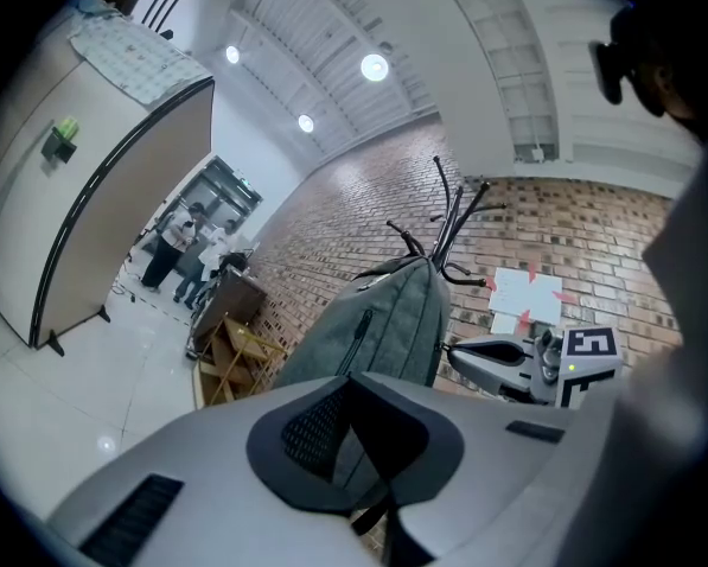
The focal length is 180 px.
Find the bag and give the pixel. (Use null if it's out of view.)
<380, 332>
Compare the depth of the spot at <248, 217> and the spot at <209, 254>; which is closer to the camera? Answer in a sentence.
The spot at <209, 254> is closest.
